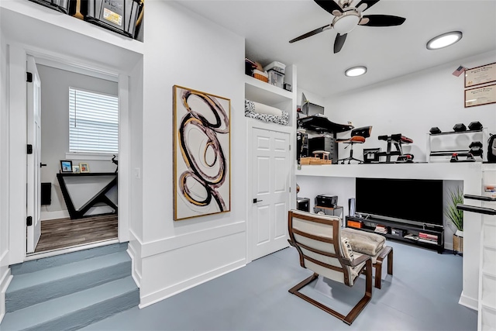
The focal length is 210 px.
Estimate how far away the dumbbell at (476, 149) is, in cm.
292.6
